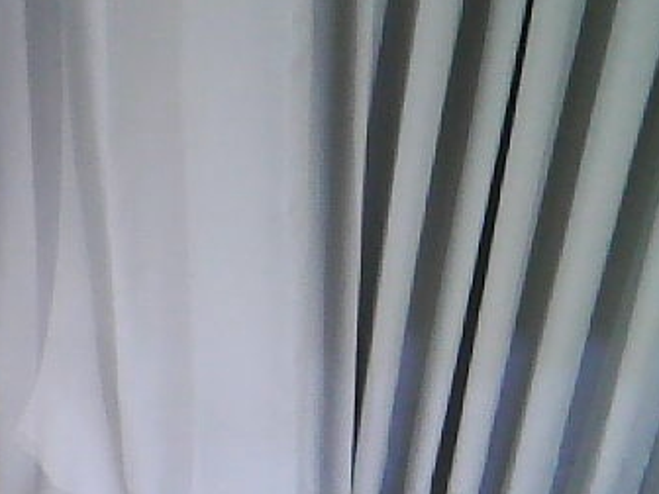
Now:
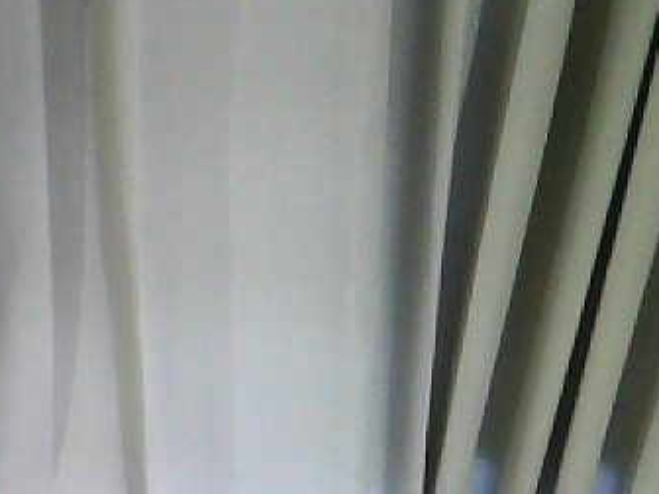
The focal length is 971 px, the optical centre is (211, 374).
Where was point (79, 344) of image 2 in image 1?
[59, 251]
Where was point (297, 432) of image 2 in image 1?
[244, 325]
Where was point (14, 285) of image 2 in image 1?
[3, 201]
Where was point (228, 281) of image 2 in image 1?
[183, 194]
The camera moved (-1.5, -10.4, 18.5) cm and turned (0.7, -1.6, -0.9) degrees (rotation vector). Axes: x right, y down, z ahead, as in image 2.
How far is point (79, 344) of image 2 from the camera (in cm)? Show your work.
Match in image 1: (59, 251)
Lens distortion: small
Without the rotation = (59, 251) rotated by (-0.7, 1.6, 0.9) degrees = (89, 261)
Shift in y = 261 − 344 = -83 px
Pixels from centre = 261 − 374 = -113 px
Depth = (focal length × move down − pixels from centre × move ahead) ÷ shift = (971 × (-10.4) − (-113) × 18.5) ÷ (-83) = (-10098.4 − (-2090.5)) ÷ (-83) = -8007.9 ÷ (-83) = 96.5 cm
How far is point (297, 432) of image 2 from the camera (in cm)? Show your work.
Match in image 1: (244, 325)
Lens distortion: small
Without the rotation = (244, 325) rotated by (-0.7, 1.6, 0.9) degrees = (272, 338)
Shift in y = 338 − 432 = -94 px
Pixels from centre = 338 − 374 = -36 px
Depth = (focal length × move down − pixels from centre × move ahead) ÷ shift = (971 × (-10.4) − (-36) × 18.5) ÷ (-94) = (-10098.4 − (-666)) ÷ (-94) = -9432.4 ÷ (-94) = 100.3 cm
